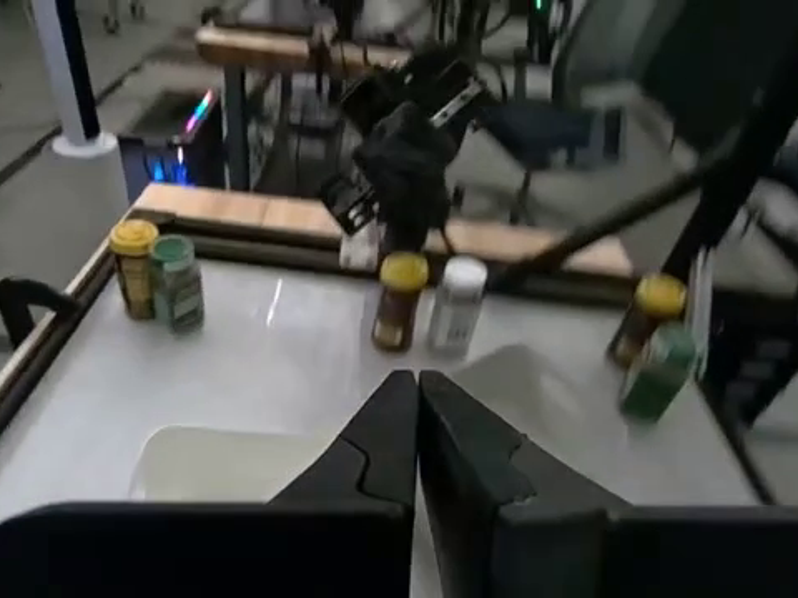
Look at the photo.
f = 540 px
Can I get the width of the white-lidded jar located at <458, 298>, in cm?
About 5.1 cm, judging by the image.
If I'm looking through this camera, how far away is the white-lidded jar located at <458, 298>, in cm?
Estimated at 58.1 cm.
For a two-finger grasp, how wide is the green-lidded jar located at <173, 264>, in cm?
Close to 4.7 cm.
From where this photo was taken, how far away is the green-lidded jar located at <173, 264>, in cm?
Depth: 54.7 cm.
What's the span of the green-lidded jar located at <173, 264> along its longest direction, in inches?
Estimated 4.2 in.
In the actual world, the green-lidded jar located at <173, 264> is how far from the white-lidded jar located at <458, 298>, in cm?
Looks like 29.8 cm.
